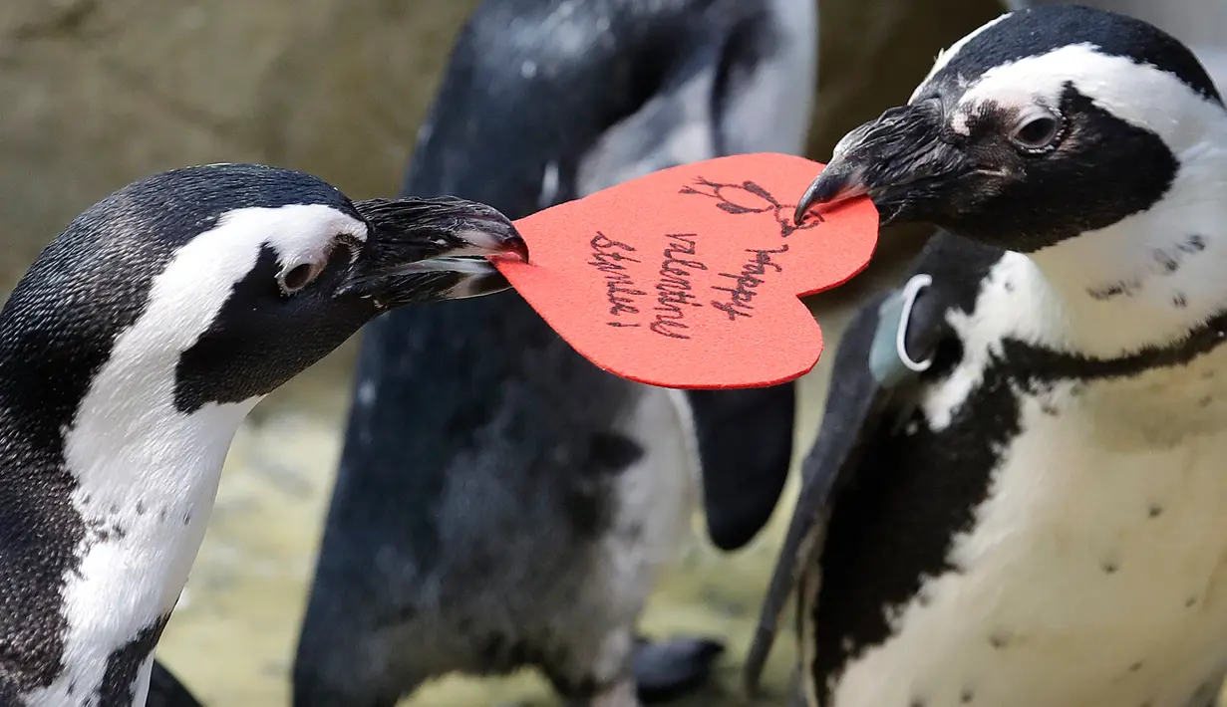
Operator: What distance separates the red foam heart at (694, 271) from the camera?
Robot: The camera is 62.6cm from the red foam heart at (694, 271).
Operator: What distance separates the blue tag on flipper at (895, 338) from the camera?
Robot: The camera is 78.3cm from the blue tag on flipper at (895, 338).
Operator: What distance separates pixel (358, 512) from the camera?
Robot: The camera is 93.0cm from pixel (358, 512).
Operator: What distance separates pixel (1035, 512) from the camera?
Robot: The camera is 74.9cm from pixel (1035, 512).
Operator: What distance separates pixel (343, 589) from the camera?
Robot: The camera is 92.6cm from pixel (343, 589).
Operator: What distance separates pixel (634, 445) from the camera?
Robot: The camera is 93.2cm from pixel (634, 445).
